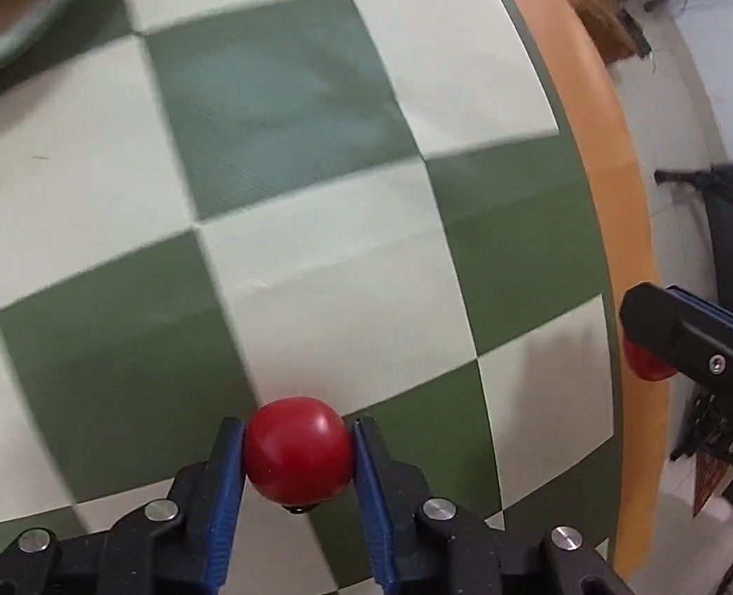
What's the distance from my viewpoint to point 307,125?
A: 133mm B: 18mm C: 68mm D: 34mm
A: 133mm

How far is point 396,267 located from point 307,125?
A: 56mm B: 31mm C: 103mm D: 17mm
A: 56mm

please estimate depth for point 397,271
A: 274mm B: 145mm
B: 145mm

